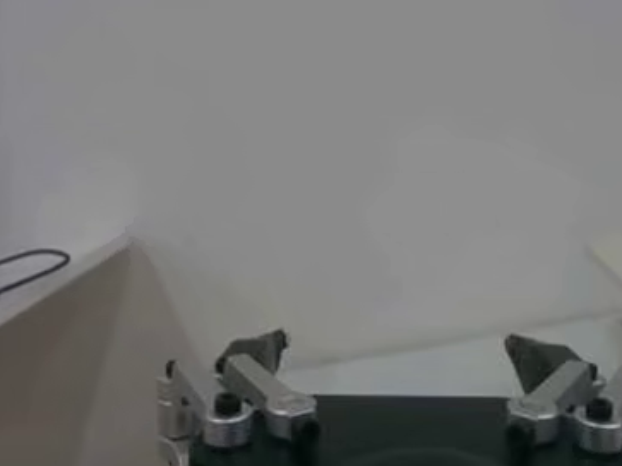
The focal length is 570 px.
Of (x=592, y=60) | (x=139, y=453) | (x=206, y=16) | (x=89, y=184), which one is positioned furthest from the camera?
(x=139, y=453)

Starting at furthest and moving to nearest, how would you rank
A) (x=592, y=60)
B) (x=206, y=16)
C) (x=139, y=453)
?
1. (x=139, y=453)
2. (x=206, y=16)
3. (x=592, y=60)

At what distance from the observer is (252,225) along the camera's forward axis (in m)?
0.676

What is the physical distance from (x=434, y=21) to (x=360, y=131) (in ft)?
0.464

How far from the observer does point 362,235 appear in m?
0.650

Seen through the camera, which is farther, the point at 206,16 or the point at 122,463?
the point at 122,463

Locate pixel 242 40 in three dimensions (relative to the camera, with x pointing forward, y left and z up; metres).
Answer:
(0.629, 0.075, 0.214)

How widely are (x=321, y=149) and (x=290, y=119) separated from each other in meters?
0.049

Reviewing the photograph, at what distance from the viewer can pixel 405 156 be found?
0.619m

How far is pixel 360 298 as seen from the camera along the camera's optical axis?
2.192 feet

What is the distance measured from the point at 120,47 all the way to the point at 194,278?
28.2cm

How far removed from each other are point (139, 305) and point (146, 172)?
16.9 centimetres

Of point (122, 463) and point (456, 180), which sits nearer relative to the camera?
point (456, 180)

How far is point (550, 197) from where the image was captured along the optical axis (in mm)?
595

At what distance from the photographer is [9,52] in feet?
2.274

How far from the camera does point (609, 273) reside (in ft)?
0.960

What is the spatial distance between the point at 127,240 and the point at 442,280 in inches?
14.98

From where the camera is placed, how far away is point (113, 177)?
0.699 meters

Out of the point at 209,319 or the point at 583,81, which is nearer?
the point at 583,81

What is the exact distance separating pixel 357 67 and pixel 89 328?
0.470 m

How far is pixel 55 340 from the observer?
772mm

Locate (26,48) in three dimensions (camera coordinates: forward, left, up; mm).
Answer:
(687, 330, 216)

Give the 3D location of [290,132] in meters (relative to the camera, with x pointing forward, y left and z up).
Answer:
(0.640, 0.022, 0.114)
